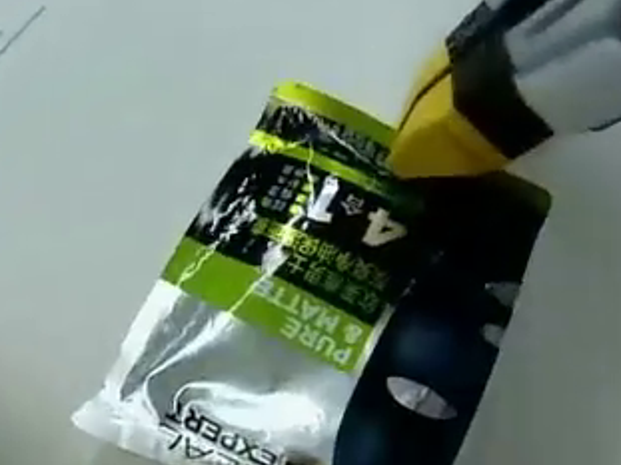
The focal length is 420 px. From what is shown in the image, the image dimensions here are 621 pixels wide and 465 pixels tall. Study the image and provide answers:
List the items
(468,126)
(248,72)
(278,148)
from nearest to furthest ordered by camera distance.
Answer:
(468,126)
(278,148)
(248,72)

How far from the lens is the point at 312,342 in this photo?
0.431 feet

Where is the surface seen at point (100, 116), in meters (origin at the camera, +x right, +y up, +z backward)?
(-0.104, 0.062, -0.188)

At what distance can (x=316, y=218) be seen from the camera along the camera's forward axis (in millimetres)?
150

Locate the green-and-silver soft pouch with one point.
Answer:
(292, 300)

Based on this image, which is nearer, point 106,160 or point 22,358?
point 22,358

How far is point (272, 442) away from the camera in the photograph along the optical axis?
119 mm

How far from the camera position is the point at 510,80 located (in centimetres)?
8.9

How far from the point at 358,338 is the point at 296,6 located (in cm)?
18.3

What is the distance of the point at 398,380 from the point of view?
0.126m

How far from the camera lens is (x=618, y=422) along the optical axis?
116mm

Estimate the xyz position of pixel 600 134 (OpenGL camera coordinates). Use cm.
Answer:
(14.4, 5.4, -17.1)

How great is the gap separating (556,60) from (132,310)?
0.153 metres

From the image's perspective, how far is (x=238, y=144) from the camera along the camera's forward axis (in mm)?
172

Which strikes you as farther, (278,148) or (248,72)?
(248,72)

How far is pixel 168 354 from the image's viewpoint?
13.3cm

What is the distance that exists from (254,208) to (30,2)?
0.317 metres

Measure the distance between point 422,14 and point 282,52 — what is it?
0.274ft
